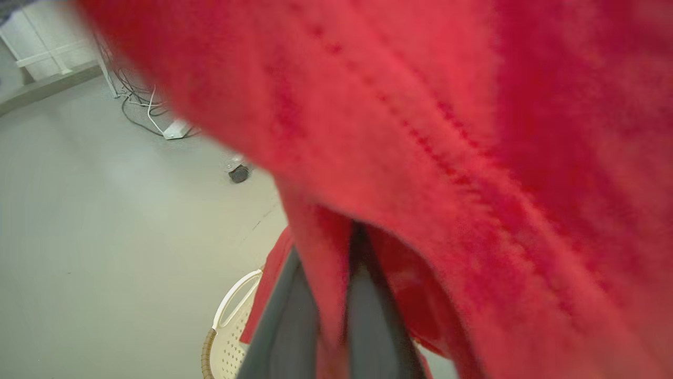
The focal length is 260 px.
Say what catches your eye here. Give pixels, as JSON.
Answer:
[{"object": "jersey", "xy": [420, 106]}]

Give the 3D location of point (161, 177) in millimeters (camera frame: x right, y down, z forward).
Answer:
(-649, -41, 957)

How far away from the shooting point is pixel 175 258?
2.266 ft

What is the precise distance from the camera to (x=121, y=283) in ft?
2.121

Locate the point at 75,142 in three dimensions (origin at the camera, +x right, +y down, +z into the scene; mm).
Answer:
(-1289, -227, 1228)

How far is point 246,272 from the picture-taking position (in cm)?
64.2

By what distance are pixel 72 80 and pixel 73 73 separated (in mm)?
52

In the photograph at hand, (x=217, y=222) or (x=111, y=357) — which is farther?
(x=217, y=222)

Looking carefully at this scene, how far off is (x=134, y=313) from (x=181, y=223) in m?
0.271

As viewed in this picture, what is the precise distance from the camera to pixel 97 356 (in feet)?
1.708

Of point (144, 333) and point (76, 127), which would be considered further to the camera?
point (76, 127)

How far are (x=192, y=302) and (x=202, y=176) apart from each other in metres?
0.491

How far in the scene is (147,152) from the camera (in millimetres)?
1093

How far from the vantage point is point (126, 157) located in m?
1.082

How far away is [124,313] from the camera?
58.7 cm

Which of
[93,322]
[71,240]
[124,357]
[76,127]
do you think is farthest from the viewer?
[76,127]

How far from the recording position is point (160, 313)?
58.1cm

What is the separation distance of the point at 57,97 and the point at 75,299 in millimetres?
1980
